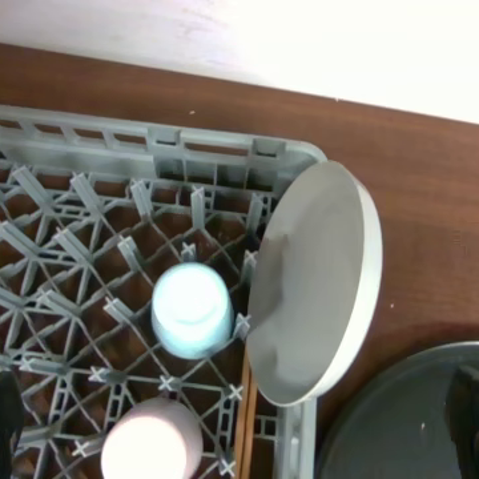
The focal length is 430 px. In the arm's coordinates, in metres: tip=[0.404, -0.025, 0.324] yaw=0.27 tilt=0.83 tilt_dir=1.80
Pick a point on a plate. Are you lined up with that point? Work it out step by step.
Plate: pixel (316, 300)
Going straight down, the gripper lands at: (219, 406)
Gap right in the picture ~ 0.071 m
Gap up in the picture ~ 0.077 m
Picture right, in the arm's axes = (cos(yaw), sin(yaw)) = (cos(0.27), sin(0.27)) = (0.964, 0.267)
Picture up, in the arm's axes = (-sin(yaw), cos(yaw)) = (-0.267, 0.964)
Move = gap right * picture right + gap up * picture up = 0.071 * (0.964, 0.267) + 0.077 * (-0.267, 0.964) = (0.048, 0.093) m
New position = tip + move = (0.404, -0.025) + (0.048, 0.093) = (0.452, 0.068) m
Length of the move = sqrt(0.048**2 + 0.093**2) = 0.105 m
Lined up (within 0.02 m)? 0.105 >= 0.02, so no
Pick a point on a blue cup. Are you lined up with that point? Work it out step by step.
Blue cup: pixel (193, 309)
Going straight down, the gripper lands at: (219, 406)
Gap right in the picture ~ -0.022 m
Gap up in the picture ~ 0.067 m
Picture right, in the arm's axes = (cos(yaw), sin(yaw)) = (cos(0.27), sin(0.27)) = (0.964, 0.267)
Picture up, in the arm's axes = (-sin(yaw), cos(yaw)) = (-0.267, 0.964)
Move = gap right * picture right + gap up * picture up = -0.022 * (0.964, 0.267) + 0.067 * (-0.267, 0.964) = (-0.039, 0.059) m
New position = tip + move = (0.404, -0.025) + (-0.039, 0.059) = (0.365, 0.034) m
Length of the move = sqrt((-0.039)**2 + 0.059**2) = 0.071 m
Lined up (within 0.02 m)? 0.071 >= 0.02, so no
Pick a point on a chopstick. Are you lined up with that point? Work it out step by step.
Chopstick: pixel (246, 413)
Going straight down, the gripper lands at: (219, 406)
Gap right in the picture ~ 0.024 m
Gap up in the picture ~ -0.006 m
Picture right, in the arm's axes = (cos(yaw), sin(yaw)) = (cos(0.27), sin(0.27)) = (0.964, 0.267)
Picture up, in the arm's axes = (-sin(yaw), cos(yaw)) = (-0.267, 0.964)
Move = gap right * picture right + gap up * picture up = 0.024 * (0.964, 0.267) + (-0.006) * (-0.267, 0.964) = (0.025, 0.001) m
New position = tip + move = (0.404, -0.025) + (0.025, 0.001) = (0.429, -0.024) m
Length of the move = sqrt(0.025**2 + 0.001**2) = 0.025 m
Lined up (within 0.02 m)? 0.025 >= 0.02, so no
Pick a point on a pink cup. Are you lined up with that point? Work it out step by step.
Pink cup: pixel (153, 439)
Going straight down, the gripper lands at: (219, 406)
Gap right in the picture ~ -0.046 m
Gap up in the picture ~ -0.023 m
Picture right, in the arm's axes = (cos(yaw), sin(yaw)) = (cos(0.27), sin(0.27)) = (0.964, 0.267)
Picture up, in the arm's axes = (-sin(yaw), cos(yaw)) = (-0.267, 0.964)
Move = gap right * picture right + gap up * picture up = -0.046 * (0.964, 0.267) + (-0.023) * (-0.267, 0.964) = (-0.038, -0.034) m
New position = tip + move = (0.404, -0.025) + (-0.038, -0.034) = (0.366, -0.059) m
Length of the move = sqrt((-0.038)**2 + (-0.034)**2) = 0.051 m
Lined up (within 0.02 m)? 0.051 >= 0.02, so no
